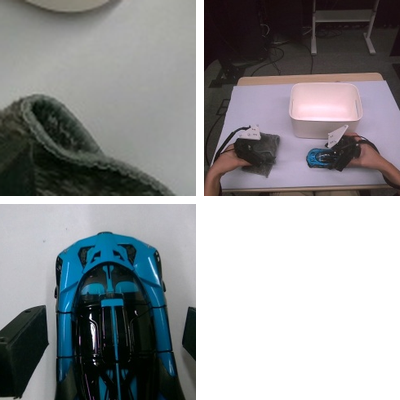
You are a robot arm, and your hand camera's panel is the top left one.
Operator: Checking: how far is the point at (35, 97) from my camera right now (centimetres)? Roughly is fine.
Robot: approximately 14 cm
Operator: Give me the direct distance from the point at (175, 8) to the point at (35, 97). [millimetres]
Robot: approximately 105 mm
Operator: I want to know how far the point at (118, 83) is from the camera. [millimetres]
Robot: approximately 193 mm
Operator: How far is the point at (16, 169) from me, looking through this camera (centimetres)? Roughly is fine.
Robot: approximately 8 cm
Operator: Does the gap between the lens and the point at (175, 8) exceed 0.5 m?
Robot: no
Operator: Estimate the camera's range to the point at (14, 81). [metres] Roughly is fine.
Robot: approximately 0.20 m
